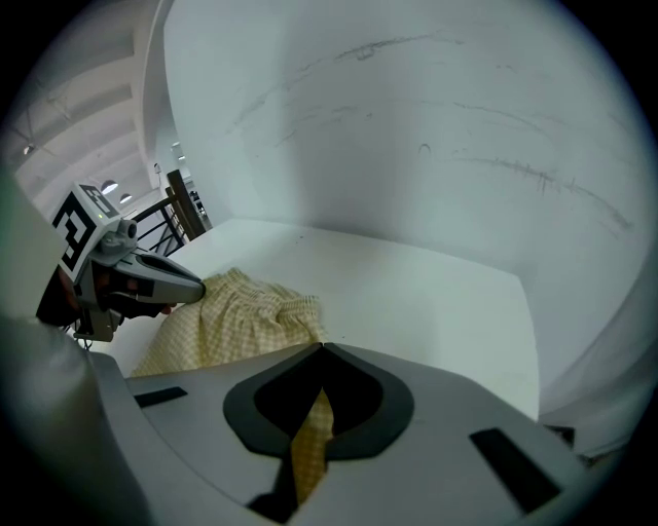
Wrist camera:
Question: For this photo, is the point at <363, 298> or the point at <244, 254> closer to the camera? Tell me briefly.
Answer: The point at <363, 298>.

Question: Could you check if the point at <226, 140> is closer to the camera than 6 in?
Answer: Nope

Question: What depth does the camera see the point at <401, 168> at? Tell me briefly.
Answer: Around 7.0 in.

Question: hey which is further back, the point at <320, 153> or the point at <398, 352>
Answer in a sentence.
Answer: The point at <320, 153> sits farther back.

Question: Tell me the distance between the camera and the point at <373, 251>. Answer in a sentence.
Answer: That's 9.1 in.

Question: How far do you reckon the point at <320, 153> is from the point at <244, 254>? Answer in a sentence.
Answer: It comes to 9.4 in.

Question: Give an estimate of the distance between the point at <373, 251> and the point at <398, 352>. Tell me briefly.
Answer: 6.0 in or so.

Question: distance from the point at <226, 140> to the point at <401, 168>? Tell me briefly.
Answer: Somewhere around 19.1 in.

